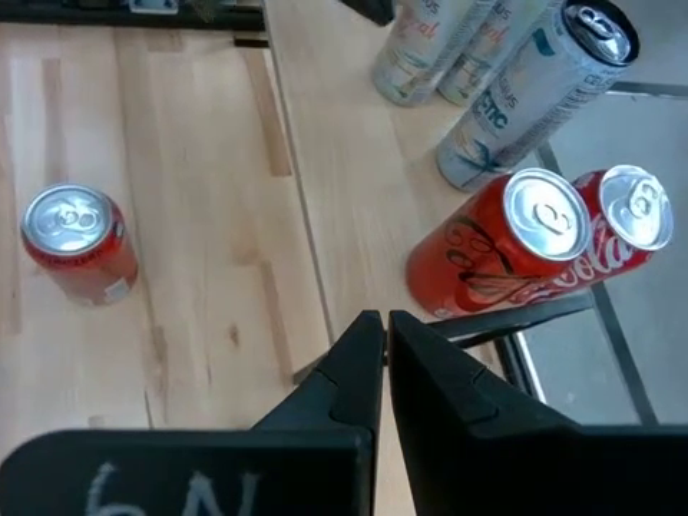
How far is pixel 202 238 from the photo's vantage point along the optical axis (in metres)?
0.462

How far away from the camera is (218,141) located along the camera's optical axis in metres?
0.503

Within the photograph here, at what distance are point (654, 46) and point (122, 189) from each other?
2796mm

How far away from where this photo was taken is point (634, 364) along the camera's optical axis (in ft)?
5.239

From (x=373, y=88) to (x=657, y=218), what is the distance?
0.793 ft

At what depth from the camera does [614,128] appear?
2.011 m

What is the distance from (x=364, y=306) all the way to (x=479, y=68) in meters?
0.213

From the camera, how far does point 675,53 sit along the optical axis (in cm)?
236.3

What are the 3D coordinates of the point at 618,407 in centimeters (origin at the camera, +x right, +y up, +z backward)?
(90.4, -49.3, -151.8)

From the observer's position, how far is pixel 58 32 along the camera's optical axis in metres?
0.492

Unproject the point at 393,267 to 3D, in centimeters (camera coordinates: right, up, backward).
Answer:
(3.7, -0.7, -34.6)

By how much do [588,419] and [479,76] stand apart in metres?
1.437

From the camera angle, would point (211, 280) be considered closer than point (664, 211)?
No

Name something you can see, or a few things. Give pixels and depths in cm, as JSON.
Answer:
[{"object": "lone red can", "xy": [78, 245], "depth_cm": 30.8}]

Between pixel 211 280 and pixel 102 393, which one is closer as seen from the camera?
pixel 102 393

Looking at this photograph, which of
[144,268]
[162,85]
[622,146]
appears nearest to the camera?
[144,268]

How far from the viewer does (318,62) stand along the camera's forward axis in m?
0.394

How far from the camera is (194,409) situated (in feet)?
1.342
